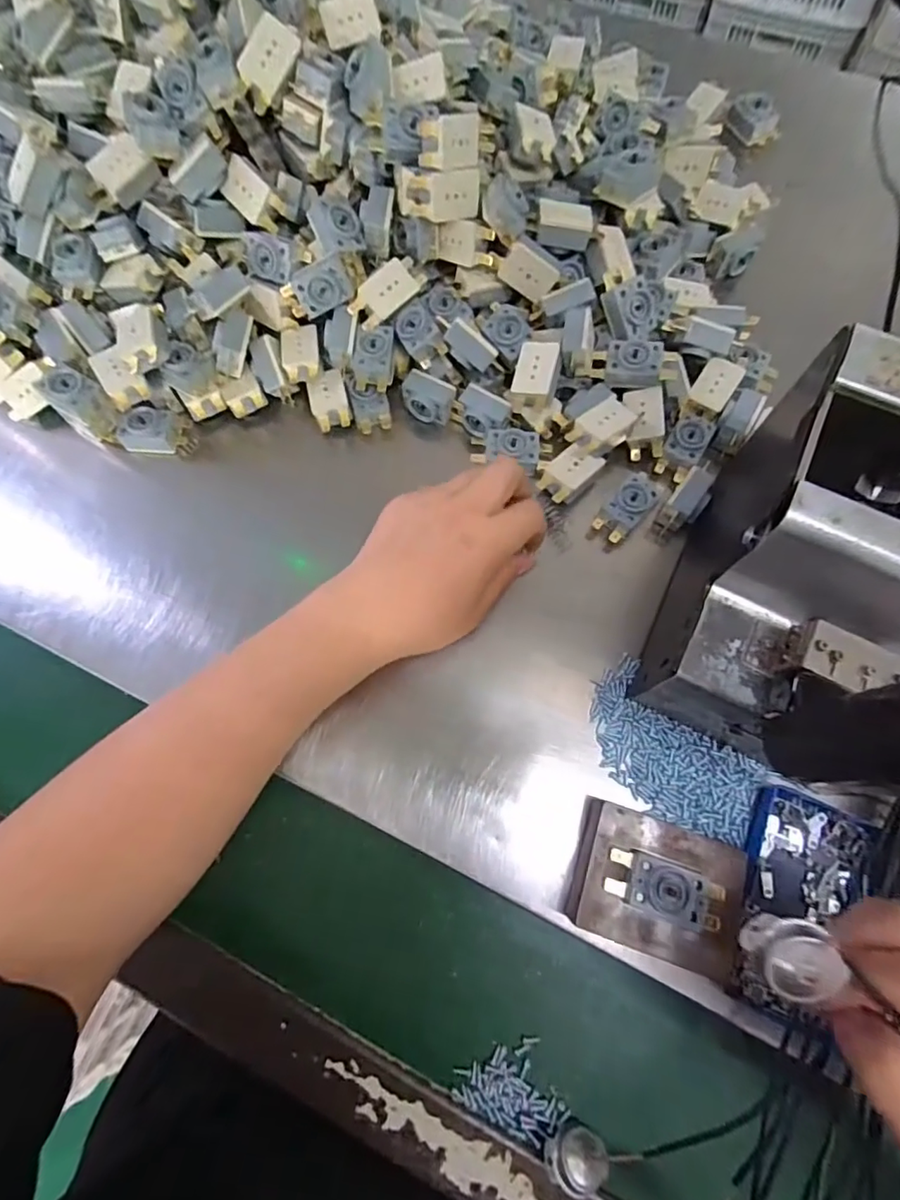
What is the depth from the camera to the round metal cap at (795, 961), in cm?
18.2
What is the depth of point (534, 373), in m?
0.370
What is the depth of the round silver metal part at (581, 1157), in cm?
27.9
